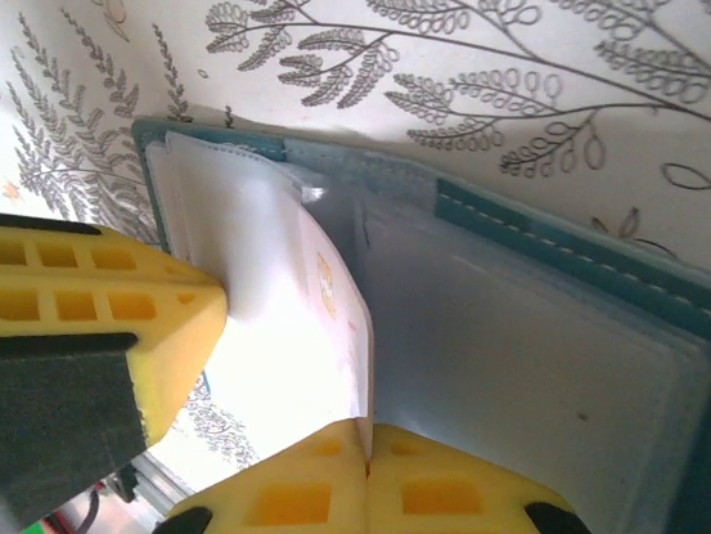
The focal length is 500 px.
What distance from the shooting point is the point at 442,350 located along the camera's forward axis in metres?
0.10

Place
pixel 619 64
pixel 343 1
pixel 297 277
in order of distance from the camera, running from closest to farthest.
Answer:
1. pixel 619 64
2. pixel 343 1
3. pixel 297 277

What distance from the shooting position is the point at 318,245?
4.28 inches

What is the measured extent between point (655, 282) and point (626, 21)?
1.50 inches

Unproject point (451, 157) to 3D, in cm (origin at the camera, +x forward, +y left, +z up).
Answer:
(8.8, -1.7, 1.9)

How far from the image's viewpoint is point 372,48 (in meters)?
0.09

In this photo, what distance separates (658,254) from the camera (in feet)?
0.24

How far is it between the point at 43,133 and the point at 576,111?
0.626 feet

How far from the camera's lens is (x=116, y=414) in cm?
11.1

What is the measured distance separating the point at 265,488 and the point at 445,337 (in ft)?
0.16

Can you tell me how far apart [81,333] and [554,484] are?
100 millimetres

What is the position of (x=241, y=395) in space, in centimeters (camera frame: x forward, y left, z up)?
(18.2, 4.1, -4.6)

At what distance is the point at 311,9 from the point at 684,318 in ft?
0.27

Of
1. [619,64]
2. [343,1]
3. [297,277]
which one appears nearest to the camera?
[619,64]

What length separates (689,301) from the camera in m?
0.07

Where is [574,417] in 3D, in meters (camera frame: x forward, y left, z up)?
(0.092, -0.040, -0.028)

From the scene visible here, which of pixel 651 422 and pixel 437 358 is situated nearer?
pixel 651 422

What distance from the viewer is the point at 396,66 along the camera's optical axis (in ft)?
0.28

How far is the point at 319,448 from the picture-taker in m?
0.08

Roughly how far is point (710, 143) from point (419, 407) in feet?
0.26

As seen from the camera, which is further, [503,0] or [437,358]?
[437,358]

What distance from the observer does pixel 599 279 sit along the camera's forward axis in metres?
0.08
